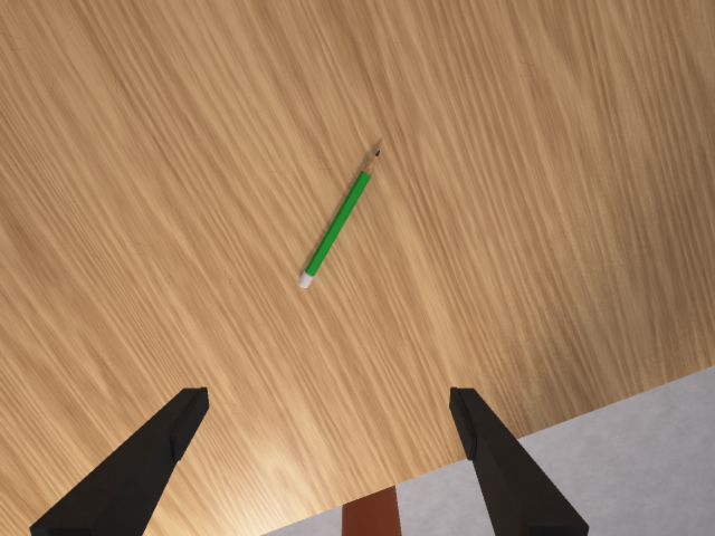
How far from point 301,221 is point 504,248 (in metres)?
0.17

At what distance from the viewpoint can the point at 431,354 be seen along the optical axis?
374 millimetres

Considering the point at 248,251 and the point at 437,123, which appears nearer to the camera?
the point at 437,123

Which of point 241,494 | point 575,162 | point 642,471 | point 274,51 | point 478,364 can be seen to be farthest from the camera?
point 642,471

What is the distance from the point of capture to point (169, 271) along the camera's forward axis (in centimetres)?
35.0

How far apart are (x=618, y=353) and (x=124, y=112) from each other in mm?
467

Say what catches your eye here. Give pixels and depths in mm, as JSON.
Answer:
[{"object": "pencil", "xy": [337, 223], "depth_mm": 332}]

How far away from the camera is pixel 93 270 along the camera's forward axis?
0.35m

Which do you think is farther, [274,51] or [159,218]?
[159,218]

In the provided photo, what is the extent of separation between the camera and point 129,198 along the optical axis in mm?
333

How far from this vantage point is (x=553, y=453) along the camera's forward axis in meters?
1.54

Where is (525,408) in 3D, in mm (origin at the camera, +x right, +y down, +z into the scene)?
(160, 133, 390)

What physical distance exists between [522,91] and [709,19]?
143 millimetres

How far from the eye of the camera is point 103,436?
1.286ft

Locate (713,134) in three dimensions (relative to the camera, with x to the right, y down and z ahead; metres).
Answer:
(0.283, -0.106, 0.326)

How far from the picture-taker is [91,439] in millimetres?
393

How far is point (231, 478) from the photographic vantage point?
407 millimetres

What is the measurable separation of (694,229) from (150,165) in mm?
452
